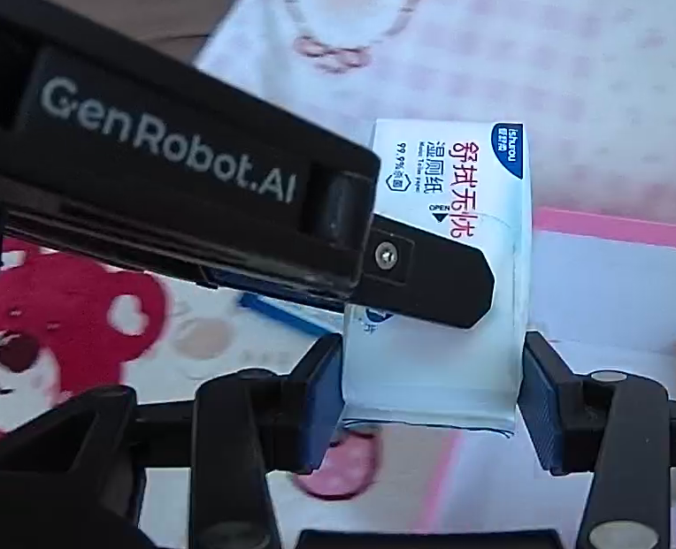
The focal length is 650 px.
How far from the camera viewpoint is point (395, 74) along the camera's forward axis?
16.27 inches

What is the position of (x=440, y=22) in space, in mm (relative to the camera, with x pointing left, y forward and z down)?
(-64, 400, -162)

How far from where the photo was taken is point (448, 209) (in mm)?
149

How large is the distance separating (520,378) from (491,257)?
2.8 centimetres

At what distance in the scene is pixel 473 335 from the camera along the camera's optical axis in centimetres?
13.8

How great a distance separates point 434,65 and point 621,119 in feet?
0.42

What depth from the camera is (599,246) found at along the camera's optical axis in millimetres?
336

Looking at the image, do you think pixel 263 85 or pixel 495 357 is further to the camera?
pixel 263 85

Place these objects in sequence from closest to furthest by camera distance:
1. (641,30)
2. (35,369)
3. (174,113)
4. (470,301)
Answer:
(174,113)
(470,301)
(641,30)
(35,369)

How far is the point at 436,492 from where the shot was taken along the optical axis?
0.24 meters

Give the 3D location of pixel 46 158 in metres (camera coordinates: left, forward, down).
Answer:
(0.029, 0.060, -0.011)

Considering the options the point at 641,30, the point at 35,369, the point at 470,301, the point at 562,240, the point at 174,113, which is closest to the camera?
the point at 174,113

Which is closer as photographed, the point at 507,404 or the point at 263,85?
the point at 507,404

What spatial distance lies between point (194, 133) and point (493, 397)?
0.297 ft

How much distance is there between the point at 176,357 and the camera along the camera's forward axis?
0.46 meters

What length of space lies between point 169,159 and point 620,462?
0.204 ft

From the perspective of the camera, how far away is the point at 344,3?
410 mm

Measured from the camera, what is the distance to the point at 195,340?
470 millimetres

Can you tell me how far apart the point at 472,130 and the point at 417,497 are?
252 millimetres

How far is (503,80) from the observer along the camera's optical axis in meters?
0.41

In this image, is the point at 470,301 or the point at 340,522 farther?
the point at 340,522

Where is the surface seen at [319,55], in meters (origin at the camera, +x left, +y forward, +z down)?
(0.014, 0.424, -0.146)
